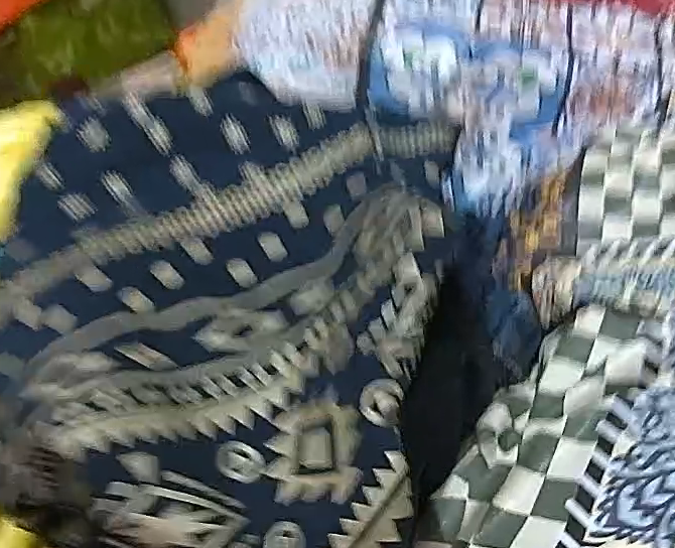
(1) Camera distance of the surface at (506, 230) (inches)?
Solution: 13.9
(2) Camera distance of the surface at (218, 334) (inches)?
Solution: 7.9
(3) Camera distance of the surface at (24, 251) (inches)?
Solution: 9.3
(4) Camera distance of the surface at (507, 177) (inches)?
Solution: 15.6
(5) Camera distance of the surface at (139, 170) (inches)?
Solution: 10.5
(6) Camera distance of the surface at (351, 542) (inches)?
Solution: 6.2
